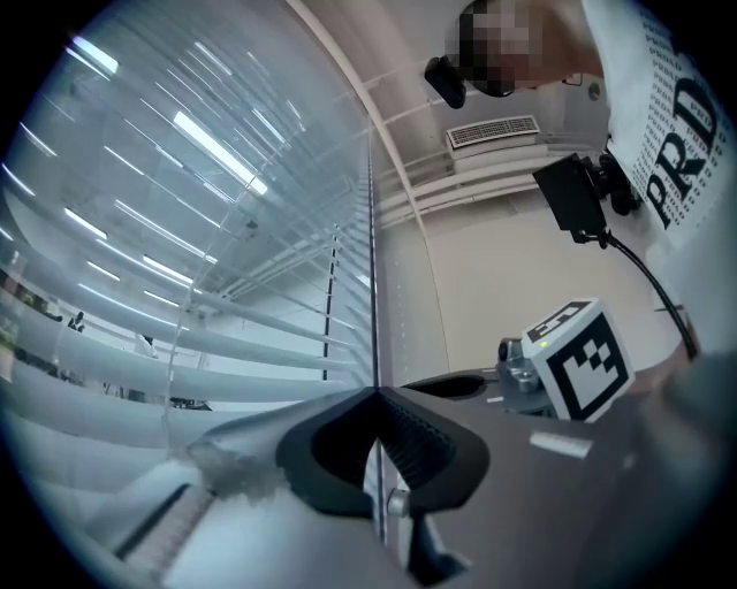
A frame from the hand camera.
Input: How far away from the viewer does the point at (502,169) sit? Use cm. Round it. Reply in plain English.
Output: The depth of the point at (502,169) is 113 centimeters.
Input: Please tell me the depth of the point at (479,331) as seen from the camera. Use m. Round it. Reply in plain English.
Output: The point at (479,331) is at a depth of 1.20 meters.
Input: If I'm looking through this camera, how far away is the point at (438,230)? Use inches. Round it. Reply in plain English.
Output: In this image, the depth of the point at (438,230) is roughly 66 inches.
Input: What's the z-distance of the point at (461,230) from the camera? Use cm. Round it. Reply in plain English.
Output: From the viewpoint of this photo, the point at (461,230) is 157 centimeters away.
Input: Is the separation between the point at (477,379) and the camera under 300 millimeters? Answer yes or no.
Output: Yes
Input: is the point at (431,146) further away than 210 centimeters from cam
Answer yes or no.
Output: No
